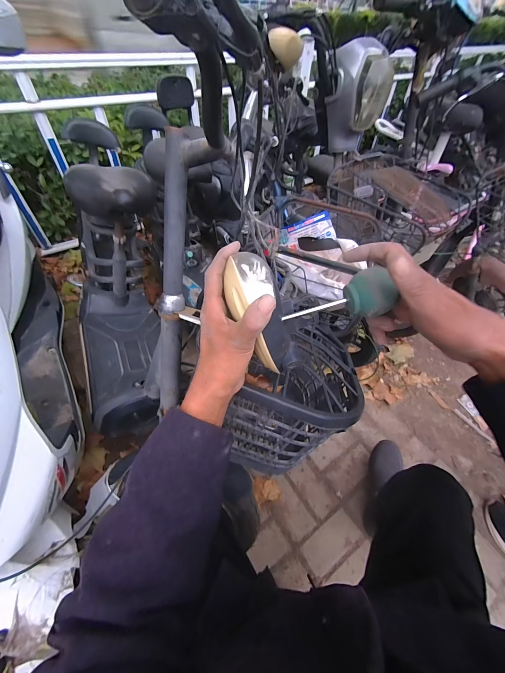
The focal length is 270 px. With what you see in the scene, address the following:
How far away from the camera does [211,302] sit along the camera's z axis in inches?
11.21

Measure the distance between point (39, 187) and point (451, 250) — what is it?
6.964 feet

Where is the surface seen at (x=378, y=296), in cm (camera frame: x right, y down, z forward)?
(11.8, -3.7, 25.2)

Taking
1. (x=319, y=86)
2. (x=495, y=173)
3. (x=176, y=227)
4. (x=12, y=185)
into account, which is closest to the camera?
(x=176, y=227)

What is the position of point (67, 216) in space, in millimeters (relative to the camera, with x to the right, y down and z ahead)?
(-1082, -704, 1580)

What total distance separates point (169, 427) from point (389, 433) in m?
1.043

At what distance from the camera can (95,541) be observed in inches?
9.91

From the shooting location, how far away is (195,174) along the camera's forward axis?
2.944 ft

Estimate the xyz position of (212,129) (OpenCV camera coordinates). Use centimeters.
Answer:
(-4.7, -24.0, 31.3)

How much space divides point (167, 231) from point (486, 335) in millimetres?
414

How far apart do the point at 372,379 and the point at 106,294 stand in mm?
1127

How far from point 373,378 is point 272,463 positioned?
905 millimetres

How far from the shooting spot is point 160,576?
0.761ft

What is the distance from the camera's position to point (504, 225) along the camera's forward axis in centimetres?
100.4

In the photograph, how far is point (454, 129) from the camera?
1.530 metres

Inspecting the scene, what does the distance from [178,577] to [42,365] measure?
35.49 inches

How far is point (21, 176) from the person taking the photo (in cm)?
142.8

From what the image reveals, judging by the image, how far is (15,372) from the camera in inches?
17.46

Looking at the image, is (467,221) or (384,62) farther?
(467,221)

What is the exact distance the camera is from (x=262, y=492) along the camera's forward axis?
0.885 m

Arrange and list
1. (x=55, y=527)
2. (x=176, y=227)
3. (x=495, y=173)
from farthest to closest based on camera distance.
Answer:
1. (x=495, y=173)
2. (x=55, y=527)
3. (x=176, y=227)

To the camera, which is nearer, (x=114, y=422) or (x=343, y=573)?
(x=114, y=422)

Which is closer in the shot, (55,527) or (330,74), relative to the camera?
(55,527)
